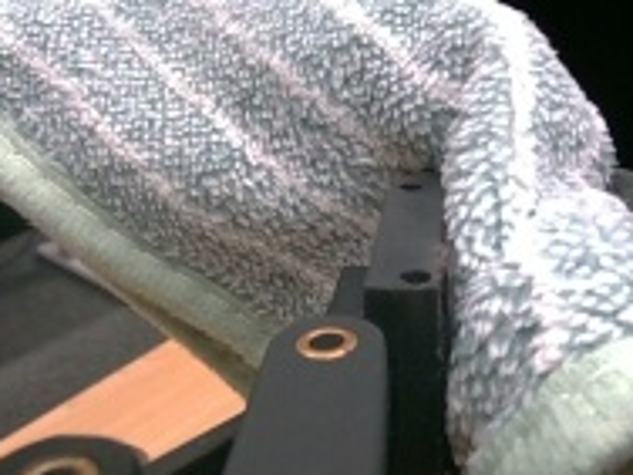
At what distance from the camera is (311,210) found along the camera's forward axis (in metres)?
0.114

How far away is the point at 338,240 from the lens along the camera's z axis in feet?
0.376

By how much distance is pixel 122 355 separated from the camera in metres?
1.723

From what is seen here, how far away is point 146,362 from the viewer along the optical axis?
1.957 feet

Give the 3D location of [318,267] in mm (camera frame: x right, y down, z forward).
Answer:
(1, 5, 118)

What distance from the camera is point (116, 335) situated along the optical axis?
1.791m

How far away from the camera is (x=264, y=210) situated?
0.116 m

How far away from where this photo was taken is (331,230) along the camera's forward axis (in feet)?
0.375

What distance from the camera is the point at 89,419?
1.789 ft

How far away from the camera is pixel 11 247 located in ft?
7.185
